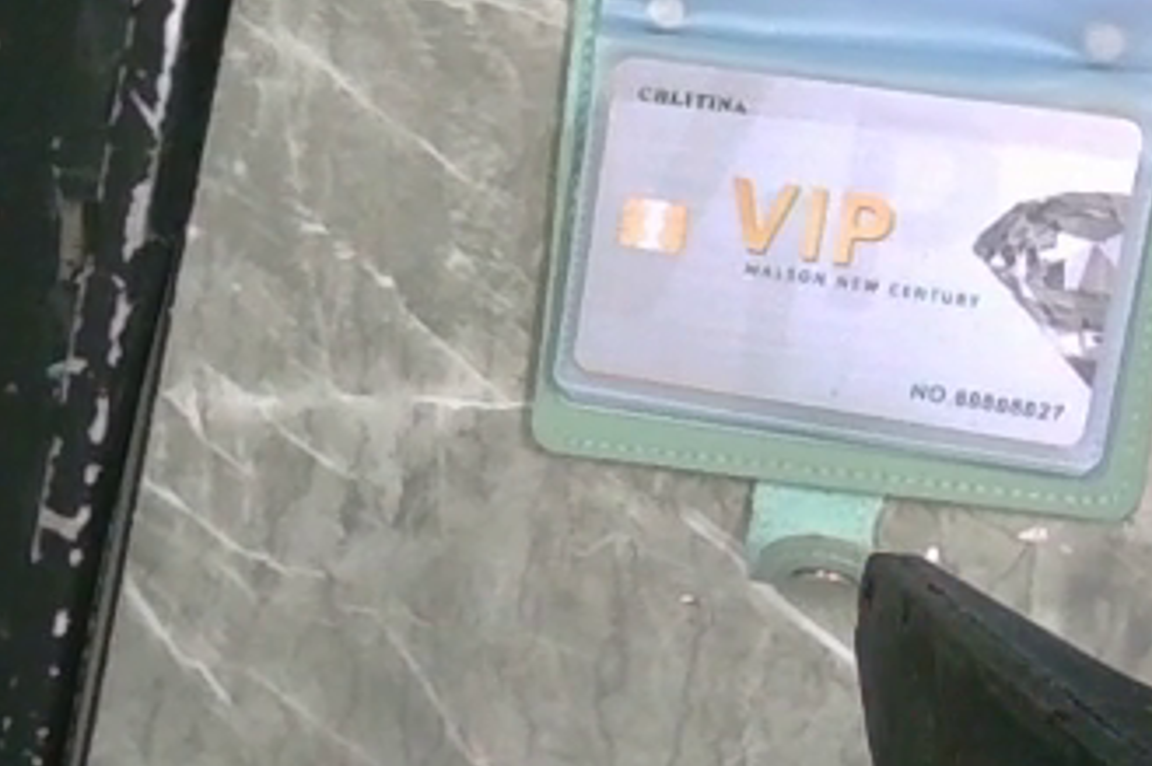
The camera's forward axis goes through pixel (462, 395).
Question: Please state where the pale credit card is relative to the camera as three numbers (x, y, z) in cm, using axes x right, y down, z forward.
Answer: [6.7, -2.3, 25.4]

